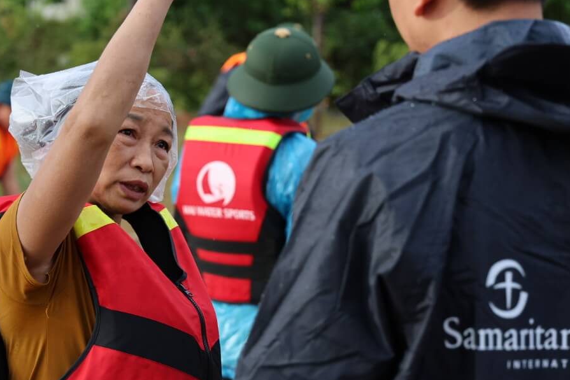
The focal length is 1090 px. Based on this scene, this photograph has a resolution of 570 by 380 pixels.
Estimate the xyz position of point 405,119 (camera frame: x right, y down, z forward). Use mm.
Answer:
(181, -106, 1653)

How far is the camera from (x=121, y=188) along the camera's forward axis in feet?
8.65

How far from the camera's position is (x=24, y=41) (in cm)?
2342

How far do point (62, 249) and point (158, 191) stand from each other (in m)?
0.61

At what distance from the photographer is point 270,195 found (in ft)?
14.8

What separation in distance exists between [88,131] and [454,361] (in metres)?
0.88

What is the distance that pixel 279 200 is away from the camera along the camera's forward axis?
4508 mm

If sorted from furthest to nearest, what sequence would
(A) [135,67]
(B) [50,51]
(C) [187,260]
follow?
(B) [50,51], (C) [187,260], (A) [135,67]

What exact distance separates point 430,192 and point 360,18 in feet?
103

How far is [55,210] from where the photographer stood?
84.9 inches

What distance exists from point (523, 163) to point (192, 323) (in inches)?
43.1

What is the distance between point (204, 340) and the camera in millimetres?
2557

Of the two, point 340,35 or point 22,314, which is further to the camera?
point 340,35

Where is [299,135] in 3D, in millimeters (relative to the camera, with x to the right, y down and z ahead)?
(61, -231, 4599)

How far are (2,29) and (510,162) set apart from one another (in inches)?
866

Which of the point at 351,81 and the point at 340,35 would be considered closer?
the point at 351,81

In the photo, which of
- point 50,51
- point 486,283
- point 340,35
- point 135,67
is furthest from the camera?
point 340,35

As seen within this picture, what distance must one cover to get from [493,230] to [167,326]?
1.02 metres

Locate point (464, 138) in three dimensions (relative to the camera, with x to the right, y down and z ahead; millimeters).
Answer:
(265, -76, 1623)

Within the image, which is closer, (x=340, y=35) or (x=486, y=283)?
(x=486, y=283)

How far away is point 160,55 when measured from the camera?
2486cm

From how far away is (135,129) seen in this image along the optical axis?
268 centimetres

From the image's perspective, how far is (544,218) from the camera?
5.35 feet
